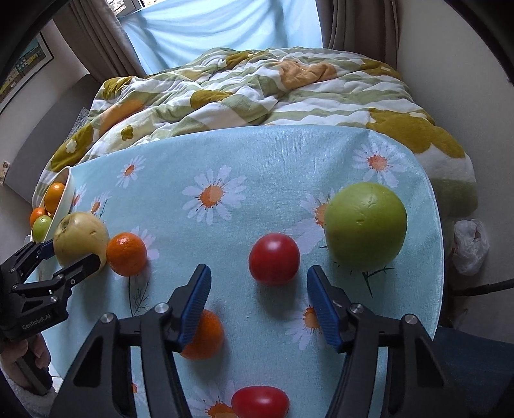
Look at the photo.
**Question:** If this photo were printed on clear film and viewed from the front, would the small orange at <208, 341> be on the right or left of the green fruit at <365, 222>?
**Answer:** left

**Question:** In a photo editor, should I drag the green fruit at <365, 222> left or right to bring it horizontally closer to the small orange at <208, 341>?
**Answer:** left

